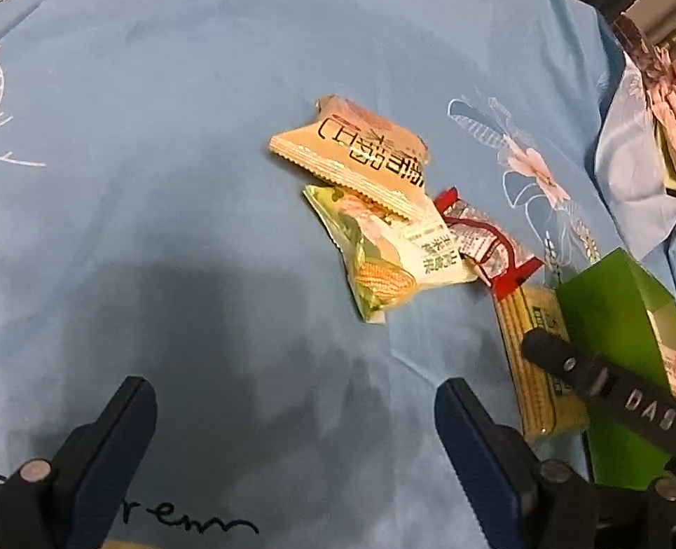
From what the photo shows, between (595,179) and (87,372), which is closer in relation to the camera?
(87,372)

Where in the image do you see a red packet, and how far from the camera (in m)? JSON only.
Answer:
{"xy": [487, 239], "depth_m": 0.249}

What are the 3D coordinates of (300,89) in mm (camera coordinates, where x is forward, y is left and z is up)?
(268, 24, 124)

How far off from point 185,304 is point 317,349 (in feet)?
0.194

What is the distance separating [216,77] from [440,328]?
19.6 cm

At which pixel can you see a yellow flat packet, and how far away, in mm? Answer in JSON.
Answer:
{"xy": [547, 411], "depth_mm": 229}

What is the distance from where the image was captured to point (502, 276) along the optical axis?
0.242 m

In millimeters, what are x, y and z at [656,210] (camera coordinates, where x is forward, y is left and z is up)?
(567, -536, 104)

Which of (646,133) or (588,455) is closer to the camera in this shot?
(588,455)

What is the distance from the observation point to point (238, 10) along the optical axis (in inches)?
11.08

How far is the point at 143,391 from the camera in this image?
9.7cm

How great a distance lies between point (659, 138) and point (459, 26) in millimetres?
468

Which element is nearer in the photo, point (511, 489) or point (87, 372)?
point (511, 489)

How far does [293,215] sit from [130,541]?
0.532 feet

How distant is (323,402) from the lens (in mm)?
171

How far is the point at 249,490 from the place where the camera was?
137 millimetres

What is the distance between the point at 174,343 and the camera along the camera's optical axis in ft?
0.489

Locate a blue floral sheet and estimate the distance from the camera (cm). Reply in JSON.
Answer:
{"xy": [174, 162], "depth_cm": 18.7}

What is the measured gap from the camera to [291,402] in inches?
6.44

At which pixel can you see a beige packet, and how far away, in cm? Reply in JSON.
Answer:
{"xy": [356, 151], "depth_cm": 20.8}

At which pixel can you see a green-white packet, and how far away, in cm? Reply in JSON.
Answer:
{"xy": [391, 255], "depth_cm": 20.6}

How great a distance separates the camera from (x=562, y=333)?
271 mm
